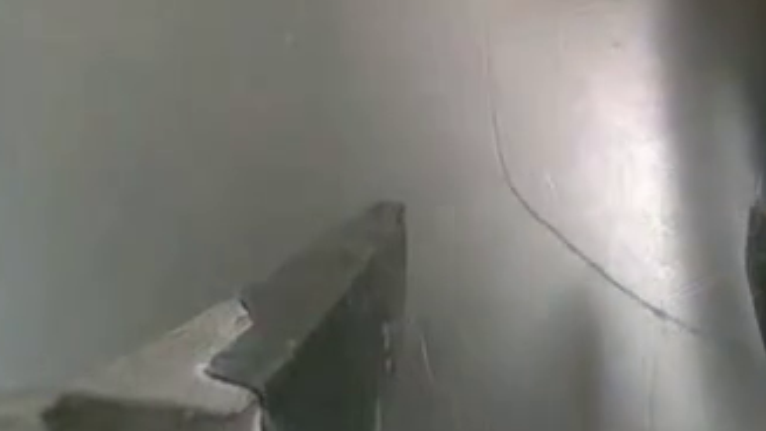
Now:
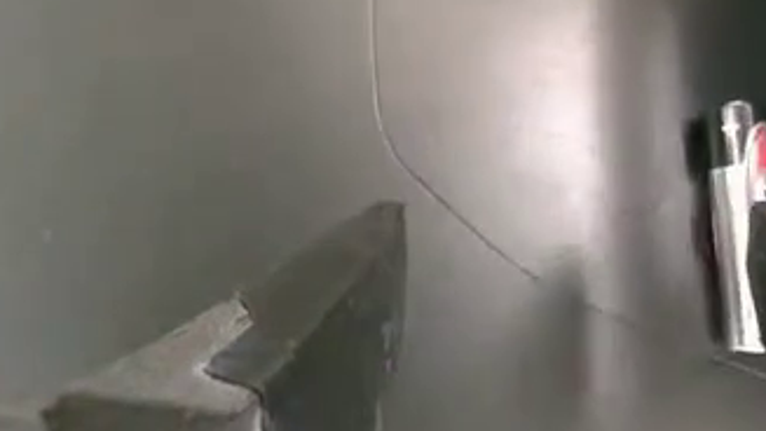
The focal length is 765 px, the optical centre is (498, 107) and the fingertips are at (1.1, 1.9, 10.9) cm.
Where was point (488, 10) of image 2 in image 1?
[587, 58]
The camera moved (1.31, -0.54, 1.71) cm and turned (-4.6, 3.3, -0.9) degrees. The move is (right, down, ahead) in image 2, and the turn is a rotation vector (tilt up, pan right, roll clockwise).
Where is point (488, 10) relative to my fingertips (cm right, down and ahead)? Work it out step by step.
Same point in image 1: (587, 58)
Lens distortion: small
Corrected for the turn = (587, 58) rotated by (4.6, -3.3, 0.9) degrees = (544, -3)
Parallax in x = 544 - 488 = 56 px
Pixels from centre = 544 - 498 = 46 px
Depth = (focal length * move right - pixels from centre * move ahead) / parallax = (765 * 1.31 - 46 * 1.71) / 56 = (1002.15 - 78.66) / 56 = 923.49 / 56 = 16.5 cm
Right of the camera = (x - centre x) * depth / focal length = (488 - 498) * 16.5 / 765 = -0.2 cm
Down from the camera = (y - centre y) * depth / focal length = (10 - 107) * 16.5 / 765 = -2.1 cm
Offset = (right, down, depth) - fingertips = (-0.2, -2.1, 16.5) - (1.1, 1.9, 10.9) = (-1.3, -4.0, 5.6) cm
Between the fingers? no
